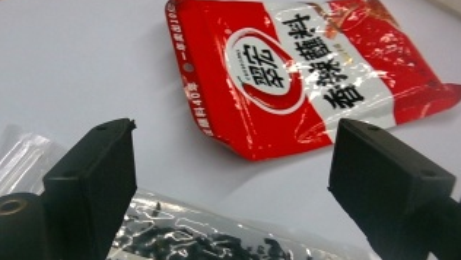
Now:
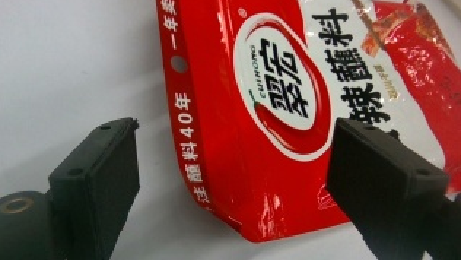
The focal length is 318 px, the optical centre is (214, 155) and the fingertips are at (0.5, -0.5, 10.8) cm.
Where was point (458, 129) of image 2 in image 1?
[404, 74]
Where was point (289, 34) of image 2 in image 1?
[265, 38]
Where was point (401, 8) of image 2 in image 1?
[353, 0]
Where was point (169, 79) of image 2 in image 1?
[184, 76]
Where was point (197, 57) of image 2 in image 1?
[200, 62]
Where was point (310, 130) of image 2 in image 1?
[285, 94]
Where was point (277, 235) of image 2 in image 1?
[266, 156]
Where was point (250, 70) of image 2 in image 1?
[237, 65]
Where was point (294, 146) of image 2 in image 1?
[274, 105]
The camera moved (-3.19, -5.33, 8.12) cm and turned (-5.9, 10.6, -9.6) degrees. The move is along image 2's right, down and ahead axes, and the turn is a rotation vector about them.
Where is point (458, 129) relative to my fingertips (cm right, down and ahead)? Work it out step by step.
Match in image 1: (404, 74)
Lens distortion: small
With the camera's turn undone = (404, 74) rotated by (5.9, -10.6, 9.6) degrees = (348, 74)
Shift in x = 348 - 458 = -110 px
Pixels from centre = 348 - 214 = 134 px
Depth = (focal length * move right - pixels from centre * move ahead) / shift = (318 * (-3.19) - 134 * 8.12) / (-110) = (-1014.42 - 1088.08) / (-110) = -2102.5 / (-110) = 19.1 cm
Right of the camera ~ 14.9 cm
Down from the camera ~ -1.6 cm
From the fingertips = (right, down, depth) - fingertips = (14.9, -1.6, 19.1) - (0.5, -0.5, 10.8) = (14.4, -1.1, 8.3) cm
Between the fingers? no
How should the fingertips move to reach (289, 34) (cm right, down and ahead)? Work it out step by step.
Match in image 1: (265, 38)
Lens distortion: small
With the camera's turn undone = (265, 38) rotated by (5.9, -10.6, 9.6) degrees = (229, 8)
Shift in x = 229 - 289 = -60 px
Pixels from centre = 229 - 214 = 15 px
Depth = (focal length * move right - pixels from centre * move ahead) / shift = (318 * (-3.19) - 15 * 8.12) / (-60) = (-1014.42 - 121.8) / (-60) = -1136.22 / (-60) = 18.9 cm
Right of the camera = (x - centre x) * depth / focal length = (289 - 214) * 18.9 / 318 = 4.5 cm
Down from the camera = (y - centre y) * depth / focal length = (34 - 155) * 18.9 / 318 = -7.2 cm
From the fingertips = (right, down, depth) - fingertips = (4.5, -7.2, 18.9) - (0.5, -0.5, 10.8) = (4.0, -6.7, 8.1) cm
Between the fingers? no
